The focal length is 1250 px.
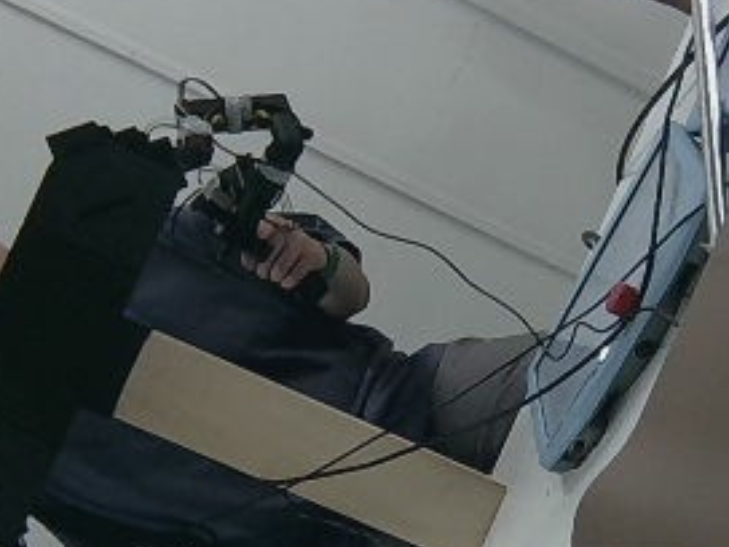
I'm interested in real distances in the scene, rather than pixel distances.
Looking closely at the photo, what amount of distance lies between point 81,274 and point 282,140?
0.259 metres

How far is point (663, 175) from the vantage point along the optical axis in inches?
42.81

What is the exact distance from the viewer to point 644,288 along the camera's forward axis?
39.56 inches

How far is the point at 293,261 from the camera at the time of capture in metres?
1.467

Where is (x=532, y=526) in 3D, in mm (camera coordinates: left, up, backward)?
(-152, -229, -1108)

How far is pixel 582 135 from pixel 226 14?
0.771m

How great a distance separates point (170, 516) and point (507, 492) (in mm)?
603

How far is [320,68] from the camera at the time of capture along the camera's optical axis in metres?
2.602

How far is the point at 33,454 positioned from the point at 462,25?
167.4 cm

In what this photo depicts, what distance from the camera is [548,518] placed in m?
1.072

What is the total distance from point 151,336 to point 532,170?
60.84 inches

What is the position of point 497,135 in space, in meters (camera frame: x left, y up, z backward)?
(-0.279, 0.287, -2.645)

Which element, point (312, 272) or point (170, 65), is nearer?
point (312, 272)

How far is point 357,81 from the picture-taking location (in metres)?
2.611

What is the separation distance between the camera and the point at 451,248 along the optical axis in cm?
260.9

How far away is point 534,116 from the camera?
8.725ft

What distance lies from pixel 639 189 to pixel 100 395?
552mm

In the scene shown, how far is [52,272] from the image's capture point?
48.05 inches

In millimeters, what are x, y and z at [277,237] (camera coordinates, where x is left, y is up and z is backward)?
(99, 40, -1454)
